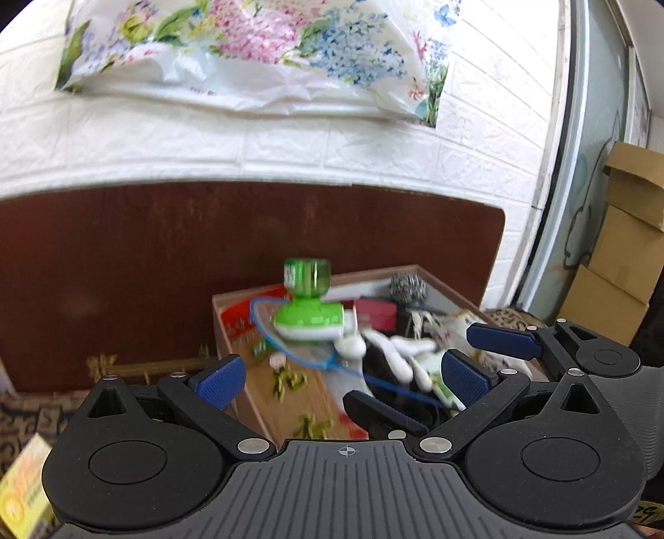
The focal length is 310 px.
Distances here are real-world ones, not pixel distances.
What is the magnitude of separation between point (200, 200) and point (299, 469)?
298mm

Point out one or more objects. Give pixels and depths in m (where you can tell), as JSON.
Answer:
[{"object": "dark brown board", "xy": [145, 269], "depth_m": 0.284}, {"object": "open cardboard box", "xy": [229, 336]}, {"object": "clear green bottle", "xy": [309, 304]}, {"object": "yellow packet", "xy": [23, 489]}, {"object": "steel scourer", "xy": [408, 288], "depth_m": 0.396}, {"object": "small blue-rimmed racket", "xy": [290, 344], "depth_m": 0.282}]

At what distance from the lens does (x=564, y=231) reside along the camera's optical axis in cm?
83.5

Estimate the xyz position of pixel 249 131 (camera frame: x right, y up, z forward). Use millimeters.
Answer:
(-104, 165, 301)

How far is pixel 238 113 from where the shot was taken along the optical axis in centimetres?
28.5

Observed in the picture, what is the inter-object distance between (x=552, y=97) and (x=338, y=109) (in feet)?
2.108

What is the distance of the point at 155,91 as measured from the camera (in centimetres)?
21.9

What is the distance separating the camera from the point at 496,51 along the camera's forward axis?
0.408 metres

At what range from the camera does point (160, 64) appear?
0.195 m

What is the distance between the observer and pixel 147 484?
0.041 m

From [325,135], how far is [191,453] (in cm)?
36.6

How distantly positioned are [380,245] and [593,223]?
120.5 cm

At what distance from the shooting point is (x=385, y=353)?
0.917 feet

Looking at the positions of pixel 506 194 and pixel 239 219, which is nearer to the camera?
pixel 239 219

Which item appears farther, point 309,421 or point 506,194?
point 506,194

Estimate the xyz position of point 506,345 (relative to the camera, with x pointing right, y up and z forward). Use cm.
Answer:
(10.9, -4.3, 18.5)

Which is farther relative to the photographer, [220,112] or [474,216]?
[474,216]

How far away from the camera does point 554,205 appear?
2.339 feet
